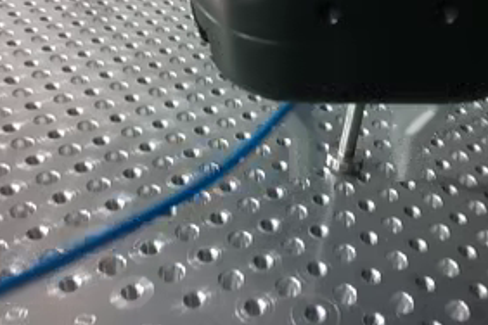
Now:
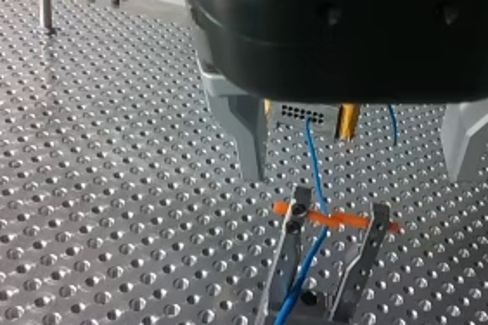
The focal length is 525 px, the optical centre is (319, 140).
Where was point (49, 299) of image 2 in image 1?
[126, 58]
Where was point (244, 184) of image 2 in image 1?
hidden
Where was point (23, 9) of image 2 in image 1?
out of view
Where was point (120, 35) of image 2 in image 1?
out of view
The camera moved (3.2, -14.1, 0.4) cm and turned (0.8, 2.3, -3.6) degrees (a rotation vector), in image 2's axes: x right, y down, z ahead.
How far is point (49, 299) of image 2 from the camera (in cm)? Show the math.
Match in image 1: (126, 58)
Lens distortion: small
Corrected for the turn = (126, 58) rotated by (-0.8, -2.3, 3.6) degrees = (108, 52)
Parallax in y = 52 - 299 = -247 px
Pixels from centre = 52 - 140 = -88 px
Depth = (focal length × move down - pixels from centre × move ahead) / parallax = (525 × (-14.1) - (-88) × 0.4) / (-247) = (-7402.5 - (-35.2)) / (-247) = -7367.3 / (-247) = 29.8 cm
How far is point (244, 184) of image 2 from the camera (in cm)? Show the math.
Match in image 1: hidden, so can't triangulate
Depth ≈ 42.1 cm
